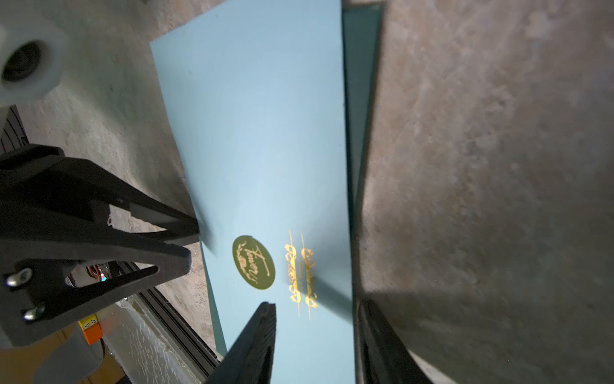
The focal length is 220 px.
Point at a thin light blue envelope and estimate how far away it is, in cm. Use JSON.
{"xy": [250, 64], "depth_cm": 8.9}
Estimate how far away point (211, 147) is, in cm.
11.6
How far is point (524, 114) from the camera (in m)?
0.053
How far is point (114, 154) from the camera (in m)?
0.189
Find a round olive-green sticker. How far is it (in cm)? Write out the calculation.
Pixel: (250, 253)
Opposite edges: (240, 236), (266, 288)
Apparent size = √((266 - 240)² + (288 - 236)²) = 58 px
Real size ≈ 3.3 cm
Distance = focal length × real size / apparent size = 220 × 3.3 / 58 = 12.5 cm
